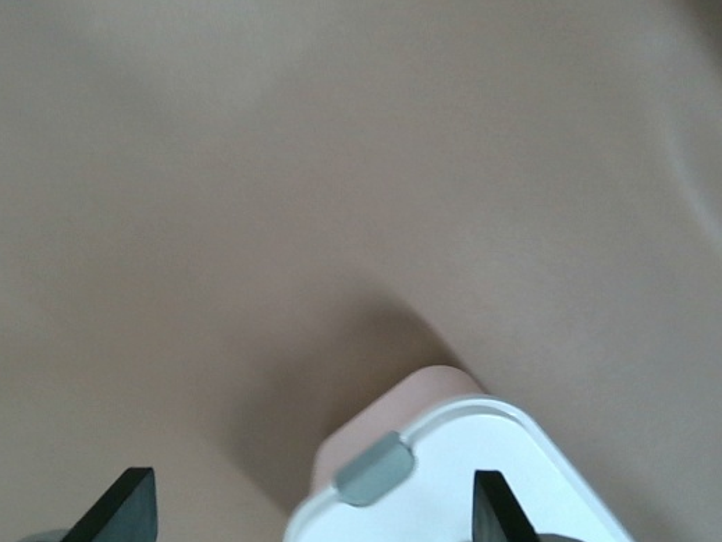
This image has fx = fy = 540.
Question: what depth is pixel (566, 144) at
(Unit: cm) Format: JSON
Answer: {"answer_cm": 52.1}

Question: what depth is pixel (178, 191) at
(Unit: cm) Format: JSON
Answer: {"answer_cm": 49.9}

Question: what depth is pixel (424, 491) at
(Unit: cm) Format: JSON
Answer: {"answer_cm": 41.9}

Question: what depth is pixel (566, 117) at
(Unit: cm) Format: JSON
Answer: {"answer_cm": 51.6}

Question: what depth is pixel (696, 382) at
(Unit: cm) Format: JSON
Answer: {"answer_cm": 58.7}

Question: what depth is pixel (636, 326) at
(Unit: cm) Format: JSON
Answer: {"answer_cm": 56.7}

